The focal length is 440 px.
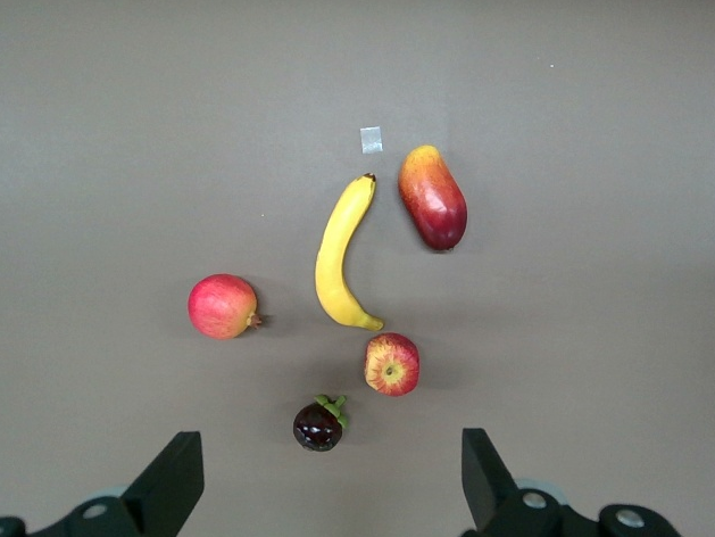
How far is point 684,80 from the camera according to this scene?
50.9cm

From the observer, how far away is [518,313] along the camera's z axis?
0.55 m

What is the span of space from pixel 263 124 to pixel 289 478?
464 mm

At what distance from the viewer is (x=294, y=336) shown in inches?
22.39

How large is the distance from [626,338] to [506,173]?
0.26 meters

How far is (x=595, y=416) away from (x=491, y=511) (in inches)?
21.26

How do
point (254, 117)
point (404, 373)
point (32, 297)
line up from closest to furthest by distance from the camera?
point (404, 373) < point (254, 117) < point (32, 297)

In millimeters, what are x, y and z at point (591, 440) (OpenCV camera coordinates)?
(307, 226, 566)

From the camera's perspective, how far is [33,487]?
0.61 meters

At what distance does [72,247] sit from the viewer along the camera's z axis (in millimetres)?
568

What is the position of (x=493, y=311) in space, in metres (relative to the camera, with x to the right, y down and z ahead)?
(0.172, 0.054, 0.552)

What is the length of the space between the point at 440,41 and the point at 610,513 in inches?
20.88

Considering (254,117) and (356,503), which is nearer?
(254,117)

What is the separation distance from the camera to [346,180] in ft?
1.78

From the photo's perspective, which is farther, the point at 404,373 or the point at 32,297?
the point at 32,297

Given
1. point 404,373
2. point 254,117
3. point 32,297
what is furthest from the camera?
point 32,297

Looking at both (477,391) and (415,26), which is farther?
(477,391)

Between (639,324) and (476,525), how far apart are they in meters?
0.52

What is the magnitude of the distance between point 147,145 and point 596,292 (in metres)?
0.59

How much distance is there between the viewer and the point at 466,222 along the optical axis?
502 millimetres

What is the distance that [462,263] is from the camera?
0.55 metres

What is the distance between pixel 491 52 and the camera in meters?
0.52

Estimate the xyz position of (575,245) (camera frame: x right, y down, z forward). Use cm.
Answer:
(26.9, -2.9, 53.7)
